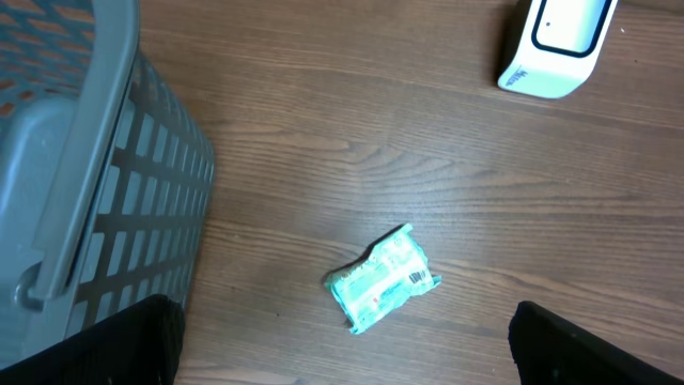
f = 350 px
1. Can you tell which is nearer the fingertips, the teal packet @ (x=371, y=287) or the grey basket @ (x=87, y=182)?
grey basket
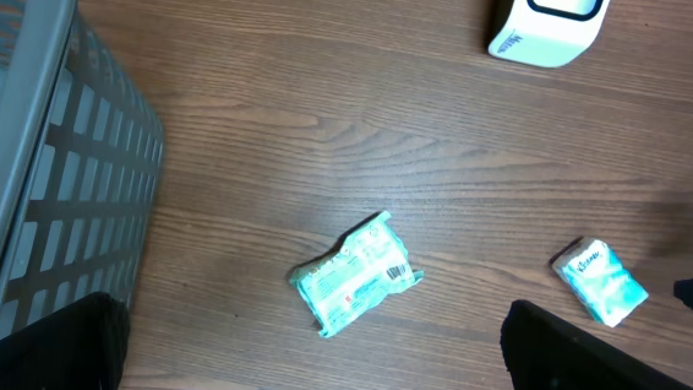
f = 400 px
2. Can you tell which is nearer the fingertips, the teal packet @ (x=343, y=283) or the grey basket @ (x=42, y=128)?
grey basket
